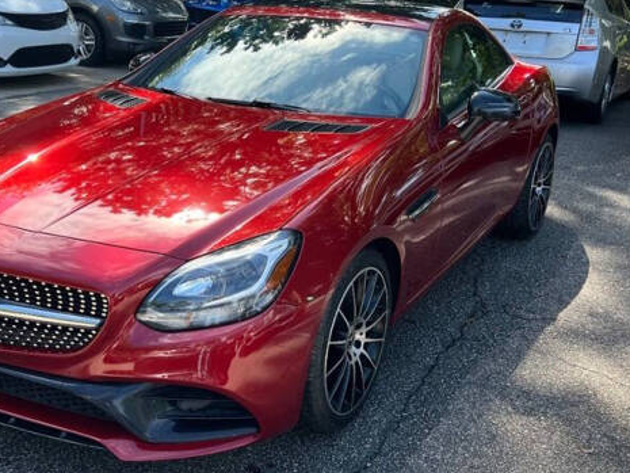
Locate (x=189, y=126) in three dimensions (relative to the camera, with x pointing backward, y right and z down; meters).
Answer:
(-3.79, -0.54, -0.47)

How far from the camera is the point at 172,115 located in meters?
3.93

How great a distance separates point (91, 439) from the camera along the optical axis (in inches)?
106

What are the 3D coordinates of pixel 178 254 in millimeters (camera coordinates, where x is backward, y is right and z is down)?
(-2789, -434, 56)

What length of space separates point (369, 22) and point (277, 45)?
498mm

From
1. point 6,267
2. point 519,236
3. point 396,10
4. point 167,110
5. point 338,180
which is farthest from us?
point 519,236

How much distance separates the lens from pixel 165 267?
108 inches

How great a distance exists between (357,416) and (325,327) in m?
0.61

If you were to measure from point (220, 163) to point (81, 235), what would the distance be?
2.37 ft

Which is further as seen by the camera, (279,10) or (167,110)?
(279,10)

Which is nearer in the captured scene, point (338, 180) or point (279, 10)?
point (338, 180)

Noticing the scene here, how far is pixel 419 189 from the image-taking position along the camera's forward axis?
3.72 meters

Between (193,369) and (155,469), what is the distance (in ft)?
1.98

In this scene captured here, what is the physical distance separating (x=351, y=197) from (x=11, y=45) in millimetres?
7287

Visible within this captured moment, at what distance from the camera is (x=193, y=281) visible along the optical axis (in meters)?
2.74

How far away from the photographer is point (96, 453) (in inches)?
123

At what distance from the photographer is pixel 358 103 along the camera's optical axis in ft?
13.1

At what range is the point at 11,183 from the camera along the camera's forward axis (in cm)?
319

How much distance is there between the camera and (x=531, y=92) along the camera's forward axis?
5447 mm

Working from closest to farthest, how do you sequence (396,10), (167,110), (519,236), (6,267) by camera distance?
(6,267) → (167,110) → (396,10) → (519,236)

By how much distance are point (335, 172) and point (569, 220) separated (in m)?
3.49

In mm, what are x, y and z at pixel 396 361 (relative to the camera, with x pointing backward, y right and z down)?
(-4012, 364, 561)

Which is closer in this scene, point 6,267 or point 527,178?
point 6,267
